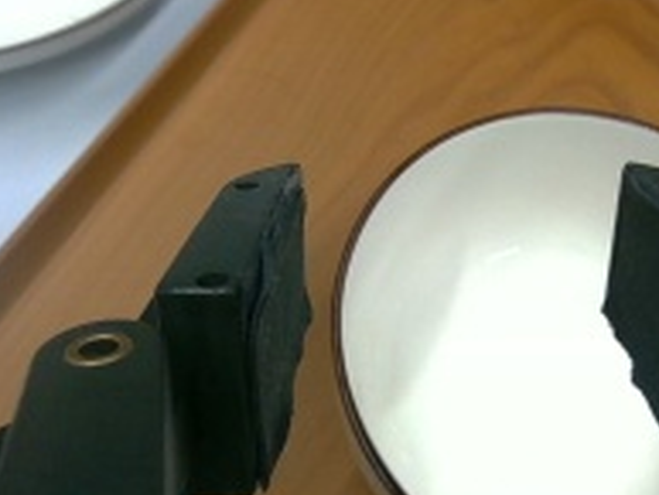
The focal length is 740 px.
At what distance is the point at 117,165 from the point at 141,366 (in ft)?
0.57

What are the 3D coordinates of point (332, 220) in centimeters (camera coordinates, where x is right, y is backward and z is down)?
(0.2, -23.6, -0.9)

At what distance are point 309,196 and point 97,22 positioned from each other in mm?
83

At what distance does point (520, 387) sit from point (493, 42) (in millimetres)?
143

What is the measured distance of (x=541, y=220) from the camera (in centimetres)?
19.2

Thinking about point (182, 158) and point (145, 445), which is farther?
point (182, 158)

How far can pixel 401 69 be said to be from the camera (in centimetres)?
26.8

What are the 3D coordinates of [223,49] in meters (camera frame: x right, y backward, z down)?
(-0.036, -0.267, -0.069)

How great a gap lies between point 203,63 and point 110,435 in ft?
0.69

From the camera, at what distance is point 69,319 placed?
0.22 meters

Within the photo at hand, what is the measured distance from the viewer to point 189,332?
81 millimetres

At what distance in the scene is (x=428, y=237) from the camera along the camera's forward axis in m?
0.18

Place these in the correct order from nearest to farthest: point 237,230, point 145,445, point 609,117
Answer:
1. point 145,445
2. point 237,230
3. point 609,117

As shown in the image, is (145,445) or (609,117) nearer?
(145,445)

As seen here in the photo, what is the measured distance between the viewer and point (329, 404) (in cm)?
20.7

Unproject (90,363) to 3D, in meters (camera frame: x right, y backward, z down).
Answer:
(-0.024, -0.077, 0.012)

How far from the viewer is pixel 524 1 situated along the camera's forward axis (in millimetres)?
287

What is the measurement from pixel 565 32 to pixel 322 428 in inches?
7.07

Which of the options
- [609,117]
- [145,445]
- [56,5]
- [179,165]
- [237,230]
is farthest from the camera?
[56,5]

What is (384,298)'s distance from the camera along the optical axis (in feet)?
0.58

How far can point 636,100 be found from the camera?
0.27m

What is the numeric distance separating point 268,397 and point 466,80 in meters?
0.20

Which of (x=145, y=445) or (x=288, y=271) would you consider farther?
(x=288, y=271)
